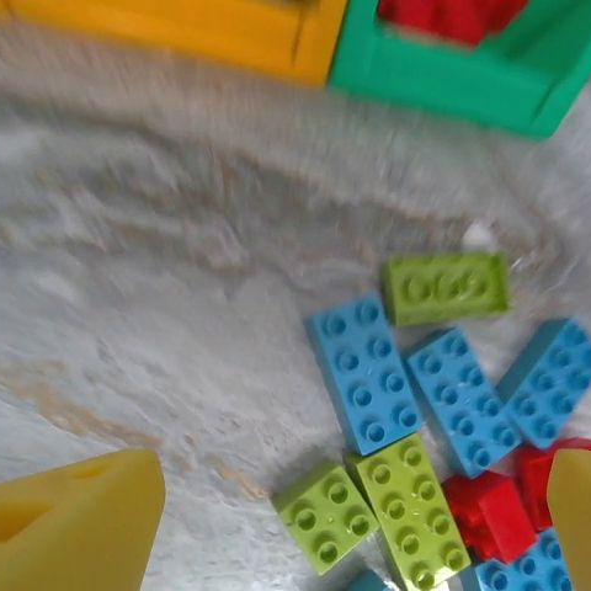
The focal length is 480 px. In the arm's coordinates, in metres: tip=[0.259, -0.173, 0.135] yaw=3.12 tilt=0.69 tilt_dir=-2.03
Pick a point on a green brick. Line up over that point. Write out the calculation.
Green brick: at (436, 288)
Going straight down, the gripper lands at: (260, 422)
Gap right in the image ≈ 0.082 m
Gap up in the image ≈ 0.063 m
Image right, in the arm's axes = (cos(yaw), sin(yaw)) = (cos(3.12), sin(3.12)) = (-1.000, 0.022)
Image up, in the arm's axes = (-sin(yaw), cos(yaw)) = (-0.022, -1.000)
Move = gap right · image right + gap up · image up = 0.082 · (-1.000, 0.022) + 0.063 · (-0.022, -1.000) = (-0.083, -0.061) m
Target = tip + move = (0.259, -0.173) + (-0.083, -0.061) = (0.176, -0.234) m
Length of the move = √((-0.083)² + (-0.061)²) = 0.103 m
Lined up before the move (within 0.02 m)? 0.103 ≥ 0.02, so no
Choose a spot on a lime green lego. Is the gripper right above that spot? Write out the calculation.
Lime green lego: at (398, 480)
Going straight down, the gripper lands at: (260, 422)
Gap right in the image ≈ 0.057 m
Gap up in the image ≈ -0.024 m
Image right, in the arm's axes = (cos(yaw), sin(yaw)) = (cos(3.12), sin(3.12)) = (-1.000, 0.022)
Image up, in the arm's axes = (-sin(yaw), cos(yaw)) = (-0.022, -1.000)
Move = gap right · image right + gap up · image up = 0.057 · (-1.000, 0.022) + (-0.024) · (-0.022, -1.000) = (-0.056, 0.025) m
Target = tip + move = (0.259, -0.173) + (-0.056, 0.025) = (0.203, -0.148) m
Length of the move = √((-0.056)² + 0.025²) = 0.061 m
Lined up (within 0.02 m)? 0.061 ≥ 0.02, so no
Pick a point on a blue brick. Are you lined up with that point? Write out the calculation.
Blue brick: at (357, 356)
Going straight down, the gripper lands at: (260, 422)
Gap right in the image ≈ 0.036 m
Gap up in the image ≈ 0.029 m
Image right, in the arm's axes = (cos(yaw), sin(yaw)) = (cos(3.12), sin(3.12)) = (-1.000, 0.022)
Image up, in the arm's axes = (-sin(yaw), cos(yaw)) = (-0.022, -1.000)
Move = gap right · image right + gap up · image up = 0.036 · (-1.000, 0.022) + 0.029 · (-0.022, -1.000) = (-0.037, -0.028) m
Target = tip + move = (0.259, -0.173) + (-0.037, -0.028) = (0.222, -0.201) m
Length of the move = √((-0.037)² + (-0.028)²) = 0.046 m
Lined up (within 0.02 m)? 0.046 ≥ 0.02, so no
